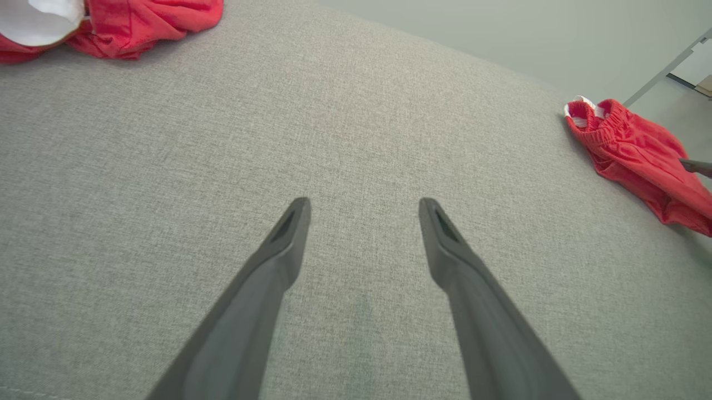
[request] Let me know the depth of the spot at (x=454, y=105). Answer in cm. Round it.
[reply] It's about 27 centimeters away.
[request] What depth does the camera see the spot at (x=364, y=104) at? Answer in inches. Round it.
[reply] The spot at (x=364, y=104) sits about 9 inches away.
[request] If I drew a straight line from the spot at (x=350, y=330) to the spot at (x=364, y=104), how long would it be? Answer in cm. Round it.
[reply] The distance is about 17 centimeters.
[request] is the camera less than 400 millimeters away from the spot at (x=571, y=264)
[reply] yes
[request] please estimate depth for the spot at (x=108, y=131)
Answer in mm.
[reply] Around 169 millimeters.
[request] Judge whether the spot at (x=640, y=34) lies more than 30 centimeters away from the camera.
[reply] yes
